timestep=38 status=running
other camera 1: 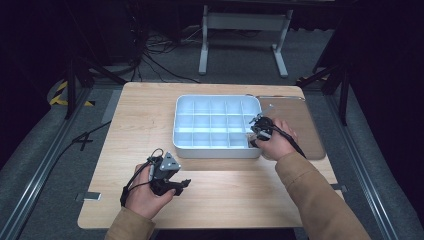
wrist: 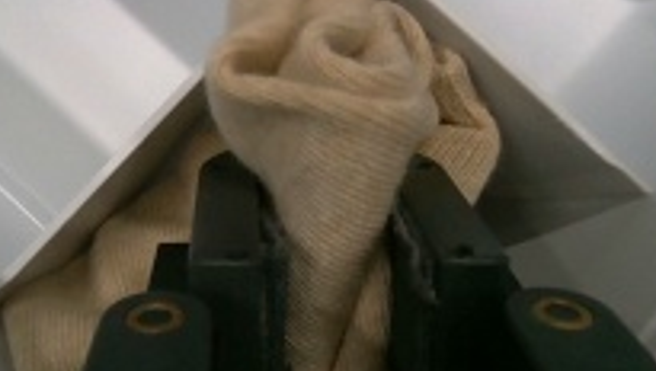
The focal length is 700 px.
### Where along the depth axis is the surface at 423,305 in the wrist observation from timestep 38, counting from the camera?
roughly 7.4 cm

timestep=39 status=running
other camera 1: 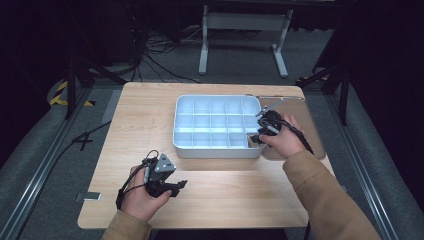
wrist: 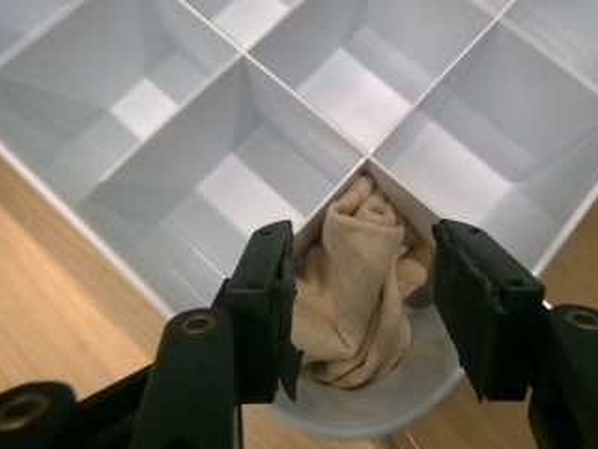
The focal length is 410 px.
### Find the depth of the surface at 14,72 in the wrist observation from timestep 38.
roughly 14.1 cm

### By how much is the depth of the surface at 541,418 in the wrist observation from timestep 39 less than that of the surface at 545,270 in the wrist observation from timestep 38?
5.3 cm

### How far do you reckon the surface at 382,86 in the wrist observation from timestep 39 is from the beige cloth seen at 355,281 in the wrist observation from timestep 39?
roughly 11.9 cm

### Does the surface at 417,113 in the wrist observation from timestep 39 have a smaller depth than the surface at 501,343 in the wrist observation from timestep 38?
no

